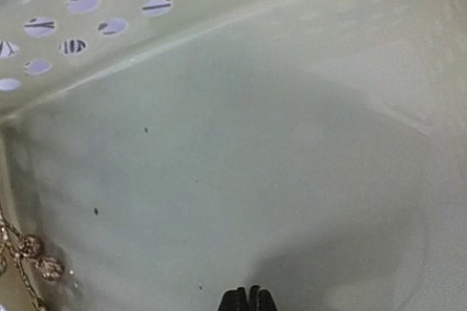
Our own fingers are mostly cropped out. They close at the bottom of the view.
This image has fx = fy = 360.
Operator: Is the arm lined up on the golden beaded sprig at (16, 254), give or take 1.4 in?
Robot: No.
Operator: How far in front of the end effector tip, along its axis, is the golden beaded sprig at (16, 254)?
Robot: 15 mm.
